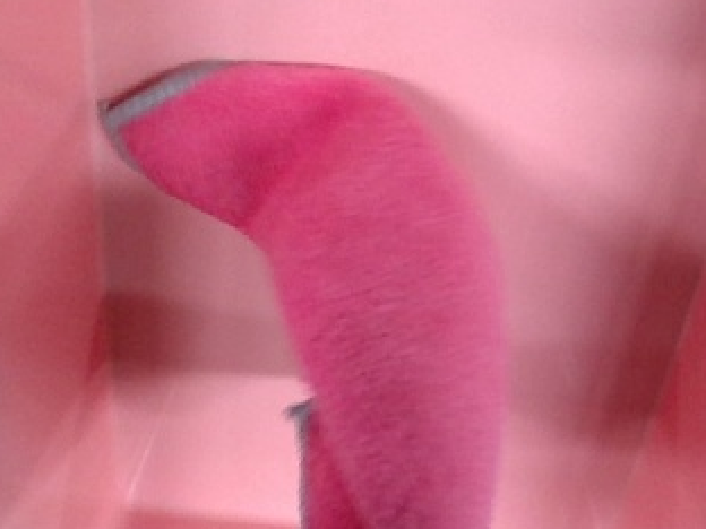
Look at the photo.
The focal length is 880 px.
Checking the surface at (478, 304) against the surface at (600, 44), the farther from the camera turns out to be the surface at (600, 44).
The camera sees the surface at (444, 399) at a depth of 18 cm.
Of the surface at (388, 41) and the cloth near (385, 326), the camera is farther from the surface at (388, 41).
